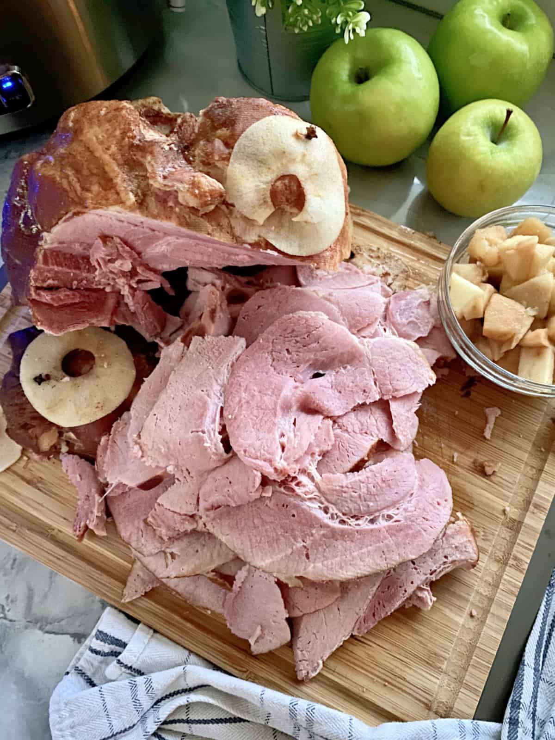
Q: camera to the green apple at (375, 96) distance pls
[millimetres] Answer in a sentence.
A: It's 608 millimetres away.
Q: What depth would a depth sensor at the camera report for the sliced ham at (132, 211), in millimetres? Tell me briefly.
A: Depth: 515 millimetres.
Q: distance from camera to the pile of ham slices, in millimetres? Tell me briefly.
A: Somewhere near 531 millimetres.
